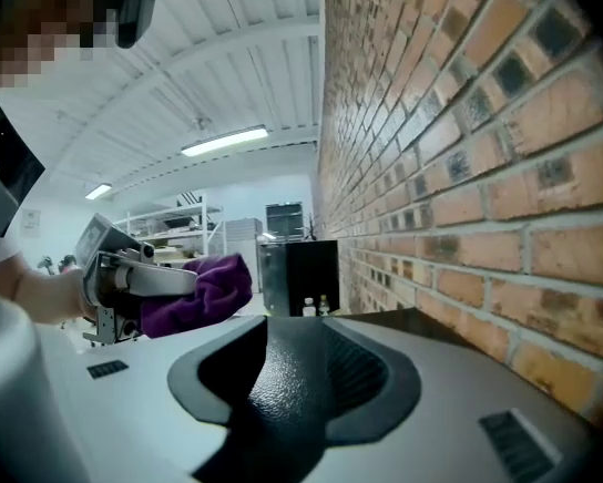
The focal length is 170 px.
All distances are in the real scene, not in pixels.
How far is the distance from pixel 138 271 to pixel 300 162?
118.83 inches

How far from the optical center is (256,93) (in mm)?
1493

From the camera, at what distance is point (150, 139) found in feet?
5.75

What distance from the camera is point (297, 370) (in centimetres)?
18.4

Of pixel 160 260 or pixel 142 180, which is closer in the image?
pixel 160 260

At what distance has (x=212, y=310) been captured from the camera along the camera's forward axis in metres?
0.14

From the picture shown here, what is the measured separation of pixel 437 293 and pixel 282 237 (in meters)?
3.69

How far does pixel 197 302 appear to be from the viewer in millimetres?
135

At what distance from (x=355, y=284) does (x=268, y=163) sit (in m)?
2.68

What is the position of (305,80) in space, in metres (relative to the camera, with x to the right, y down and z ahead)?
(0.070, -1.753, 1.375)

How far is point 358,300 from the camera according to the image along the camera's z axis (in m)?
0.87

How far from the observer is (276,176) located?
291.1cm

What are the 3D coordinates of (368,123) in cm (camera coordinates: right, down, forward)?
(23.9, -40.6, 48.6)

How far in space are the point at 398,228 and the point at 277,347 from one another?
40.2 cm

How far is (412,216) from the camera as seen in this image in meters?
0.35

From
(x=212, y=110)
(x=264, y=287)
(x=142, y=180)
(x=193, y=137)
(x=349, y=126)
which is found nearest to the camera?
(x=349, y=126)

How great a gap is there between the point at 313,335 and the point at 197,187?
364.6 centimetres

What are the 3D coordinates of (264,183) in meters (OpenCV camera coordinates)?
(-0.867, -1.372, 3.722)

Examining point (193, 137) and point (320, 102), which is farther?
point (193, 137)

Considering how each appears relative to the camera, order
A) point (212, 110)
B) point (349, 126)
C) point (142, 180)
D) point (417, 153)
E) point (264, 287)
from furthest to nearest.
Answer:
point (142, 180) > point (212, 110) > point (264, 287) > point (349, 126) > point (417, 153)

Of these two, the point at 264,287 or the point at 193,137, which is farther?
the point at 193,137

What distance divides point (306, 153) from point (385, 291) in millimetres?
2817

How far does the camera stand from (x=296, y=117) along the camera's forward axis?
6.703 feet
